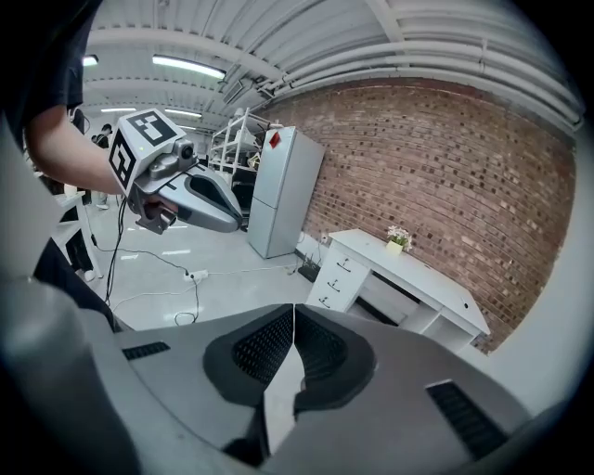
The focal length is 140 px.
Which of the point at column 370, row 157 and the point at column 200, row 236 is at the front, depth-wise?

point at column 370, row 157

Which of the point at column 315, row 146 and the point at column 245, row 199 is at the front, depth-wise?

point at column 315, row 146

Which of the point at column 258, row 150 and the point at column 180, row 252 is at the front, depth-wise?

point at column 180, row 252

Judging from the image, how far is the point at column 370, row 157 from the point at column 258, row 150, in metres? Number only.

2.21

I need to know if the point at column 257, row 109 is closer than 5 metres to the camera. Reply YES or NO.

YES

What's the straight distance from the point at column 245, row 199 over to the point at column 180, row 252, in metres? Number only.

1.46

